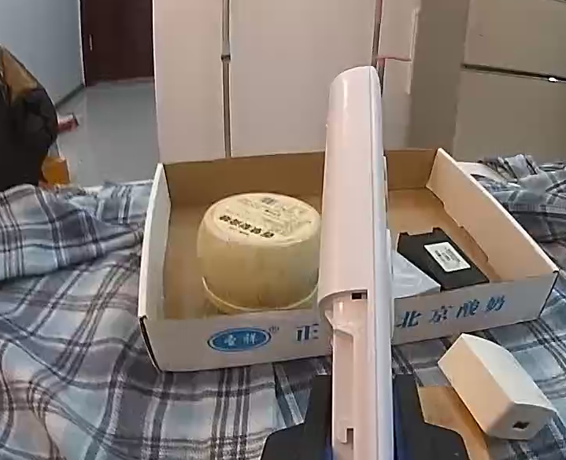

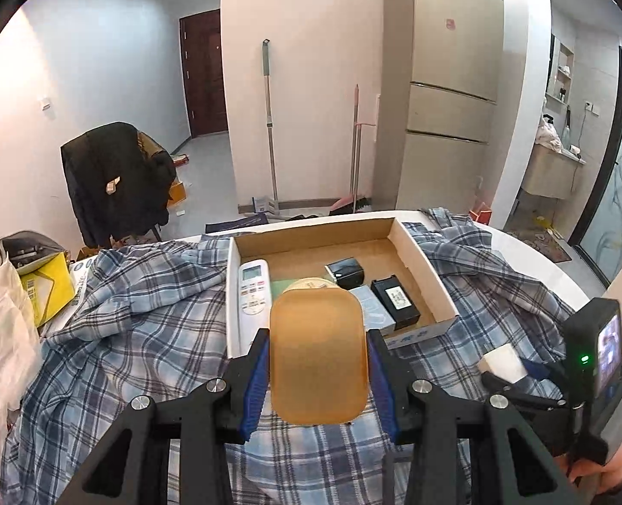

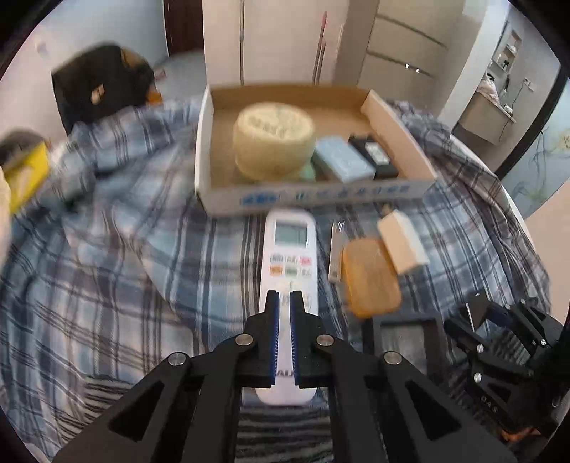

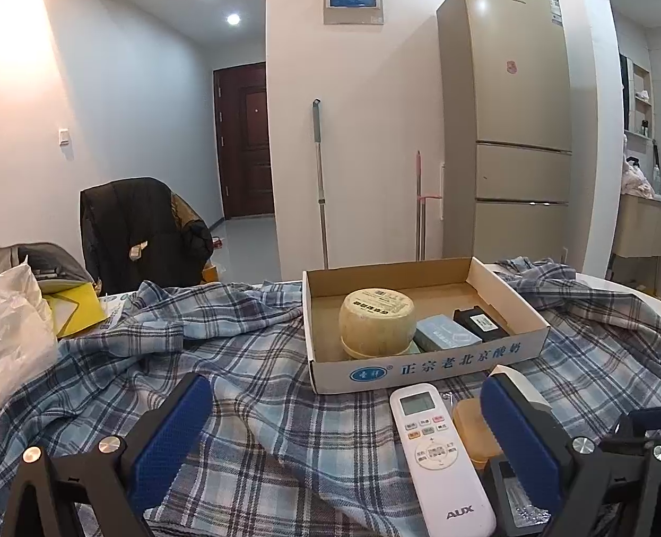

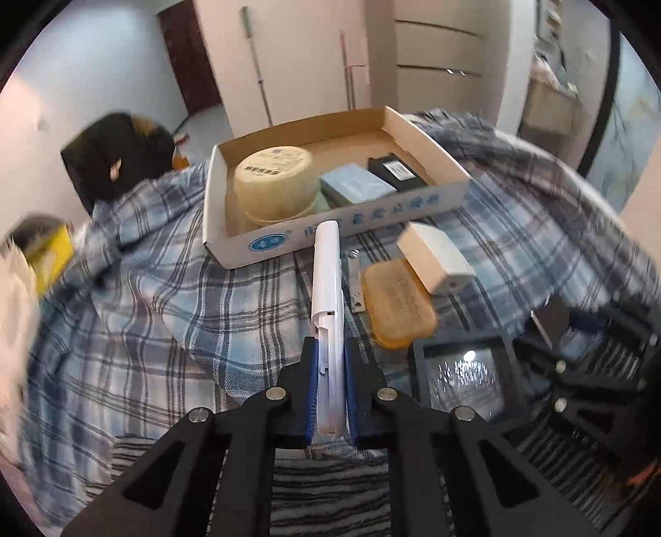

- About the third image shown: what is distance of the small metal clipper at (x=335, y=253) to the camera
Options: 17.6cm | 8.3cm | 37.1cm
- 17.6cm
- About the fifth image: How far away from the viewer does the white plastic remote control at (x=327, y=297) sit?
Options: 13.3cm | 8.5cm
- 13.3cm
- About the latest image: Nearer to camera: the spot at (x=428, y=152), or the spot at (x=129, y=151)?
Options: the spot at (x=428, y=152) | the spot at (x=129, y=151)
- the spot at (x=428, y=152)
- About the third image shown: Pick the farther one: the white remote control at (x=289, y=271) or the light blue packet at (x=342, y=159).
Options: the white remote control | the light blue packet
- the light blue packet
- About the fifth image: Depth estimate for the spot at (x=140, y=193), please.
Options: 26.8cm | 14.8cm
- 26.8cm
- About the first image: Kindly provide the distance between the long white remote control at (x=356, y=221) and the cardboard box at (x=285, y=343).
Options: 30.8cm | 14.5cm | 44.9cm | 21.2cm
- 14.5cm
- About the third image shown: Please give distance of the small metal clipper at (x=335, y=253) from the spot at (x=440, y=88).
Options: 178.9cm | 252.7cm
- 178.9cm
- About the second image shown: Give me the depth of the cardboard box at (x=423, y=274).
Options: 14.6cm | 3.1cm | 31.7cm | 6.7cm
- 31.7cm
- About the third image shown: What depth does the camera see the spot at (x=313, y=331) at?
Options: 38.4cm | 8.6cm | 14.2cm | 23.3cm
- 8.6cm
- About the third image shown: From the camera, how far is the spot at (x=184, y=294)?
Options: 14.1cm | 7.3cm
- 14.1cm
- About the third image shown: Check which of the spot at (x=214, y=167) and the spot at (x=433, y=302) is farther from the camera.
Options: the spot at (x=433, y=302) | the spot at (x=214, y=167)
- the spot at (x=214, y=167)
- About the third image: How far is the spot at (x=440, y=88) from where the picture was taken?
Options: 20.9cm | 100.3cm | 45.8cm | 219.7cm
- 100.3cm
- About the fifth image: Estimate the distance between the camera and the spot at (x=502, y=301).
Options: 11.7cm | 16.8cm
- 16.8cm
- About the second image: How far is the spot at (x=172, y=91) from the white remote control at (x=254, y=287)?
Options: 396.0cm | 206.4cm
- 396.0cm
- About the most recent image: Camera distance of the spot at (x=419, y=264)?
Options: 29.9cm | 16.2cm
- 16.2cm
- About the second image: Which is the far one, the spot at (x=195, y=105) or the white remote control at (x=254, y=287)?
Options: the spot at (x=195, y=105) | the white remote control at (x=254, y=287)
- the spot at (x=195, y=105)
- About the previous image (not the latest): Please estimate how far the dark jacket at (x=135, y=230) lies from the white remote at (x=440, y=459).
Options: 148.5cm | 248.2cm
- 148.5cm
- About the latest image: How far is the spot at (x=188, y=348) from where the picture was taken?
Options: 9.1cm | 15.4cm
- 15.4cm
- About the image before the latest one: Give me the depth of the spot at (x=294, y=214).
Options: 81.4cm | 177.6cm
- 177.6cm
